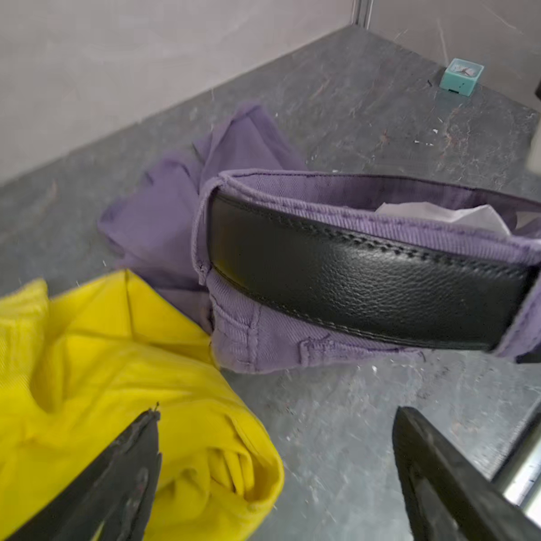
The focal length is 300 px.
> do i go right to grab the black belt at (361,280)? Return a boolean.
true
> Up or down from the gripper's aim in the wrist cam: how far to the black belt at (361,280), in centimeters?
About 3.4 cm up.
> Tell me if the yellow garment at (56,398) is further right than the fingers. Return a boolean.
false
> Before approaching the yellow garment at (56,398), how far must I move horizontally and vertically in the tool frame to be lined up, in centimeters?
The gripper should go 19.5 cm left and 13.6 cm down.
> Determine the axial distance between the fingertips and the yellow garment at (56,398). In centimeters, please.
Around 12.3 cm forward.
